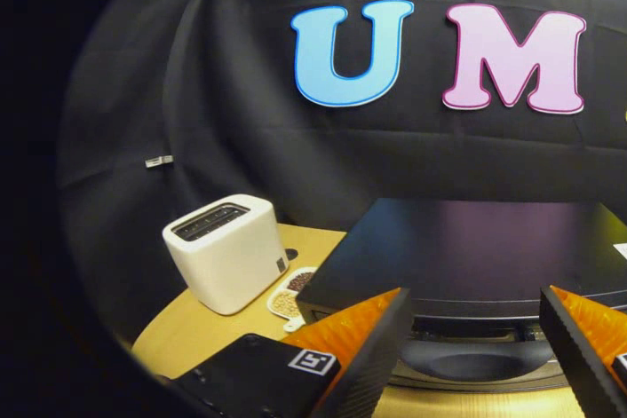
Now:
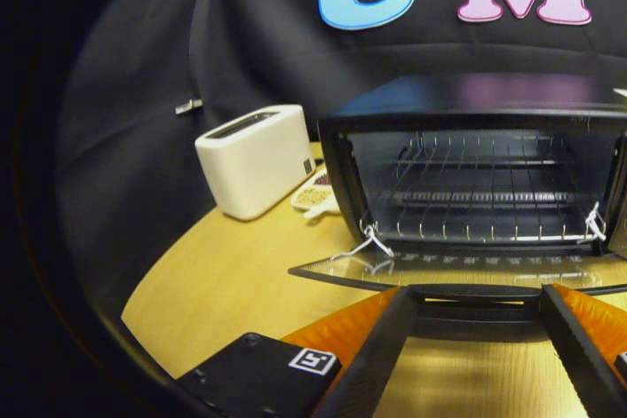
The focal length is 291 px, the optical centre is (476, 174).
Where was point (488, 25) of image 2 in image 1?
[474, 114]
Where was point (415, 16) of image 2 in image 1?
[396, 97]
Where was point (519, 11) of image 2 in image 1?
[509, 99]
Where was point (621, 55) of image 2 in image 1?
[609, 145]
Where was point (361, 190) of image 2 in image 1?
hidden
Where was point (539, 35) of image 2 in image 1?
[527, 126]
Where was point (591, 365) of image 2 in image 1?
on the gripper
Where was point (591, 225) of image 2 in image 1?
hidden
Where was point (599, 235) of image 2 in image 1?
hidden
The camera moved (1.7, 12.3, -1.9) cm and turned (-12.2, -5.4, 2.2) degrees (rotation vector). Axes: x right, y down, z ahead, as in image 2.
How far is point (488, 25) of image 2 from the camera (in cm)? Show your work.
Same point in image 1: (474, 114)
Lens distortion: too large to triangulate
Estimated depth ≈ 63.6 cm
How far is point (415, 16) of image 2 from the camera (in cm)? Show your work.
Same point in image 1: (396, 97)
Lens distortion: too large to triangulate
Estimated depth ≈ 61.0 cm
